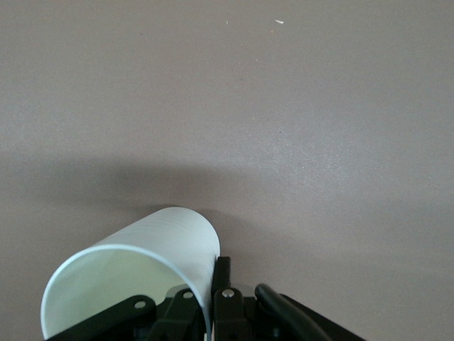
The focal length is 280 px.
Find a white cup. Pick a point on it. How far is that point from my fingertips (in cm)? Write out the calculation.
Where the fingertips would meet: pixel (210, 271), depth ≈ 16.4 cm
White cup: pixel (167, 250), depth ≈ 12.1 cm
Forward = object depth - fingertip depth = 12.1 - 16.4 = -4.3 cm
Right of the fingertips ≈ -1.6 cm
Down from the fingertips ≈ -2.5 cm
Distance = √(forward² + right² + down²) = √((-4.3)² + (-1.6)² + (-2.5)²) = 5.2 cm
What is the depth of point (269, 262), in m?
0.203
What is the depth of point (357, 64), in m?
0.205
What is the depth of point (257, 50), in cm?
20.3
